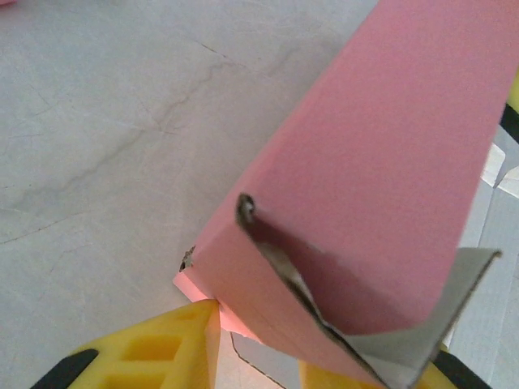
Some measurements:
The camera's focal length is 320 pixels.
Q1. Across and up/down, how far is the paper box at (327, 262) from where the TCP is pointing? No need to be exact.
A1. 12 millimetres to the right, 38 millimetres up.

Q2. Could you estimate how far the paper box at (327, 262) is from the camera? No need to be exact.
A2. 54 millimetres.

